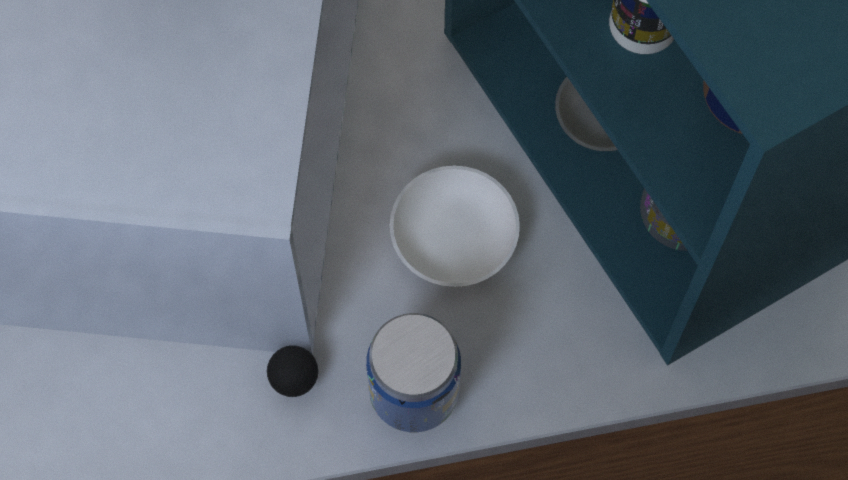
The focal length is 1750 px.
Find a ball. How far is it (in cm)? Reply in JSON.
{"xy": [292, 371], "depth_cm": 132.8}
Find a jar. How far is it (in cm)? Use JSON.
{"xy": [413, 372], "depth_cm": 126.9}
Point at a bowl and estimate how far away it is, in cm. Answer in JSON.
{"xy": [454, 226], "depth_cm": 140.8}
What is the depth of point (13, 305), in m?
1.33
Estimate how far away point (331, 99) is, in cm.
144.2
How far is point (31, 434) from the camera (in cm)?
135.1
